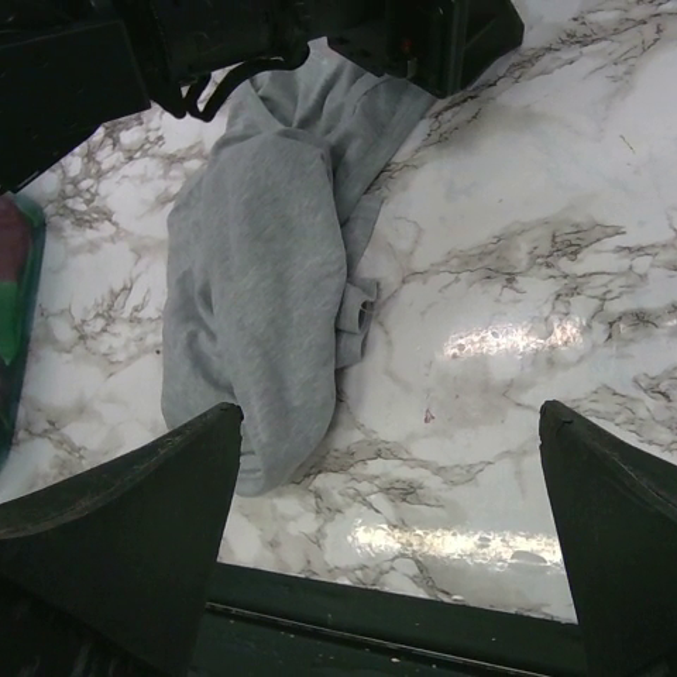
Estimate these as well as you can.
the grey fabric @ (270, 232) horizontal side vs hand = left
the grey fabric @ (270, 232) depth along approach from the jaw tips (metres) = 0.196
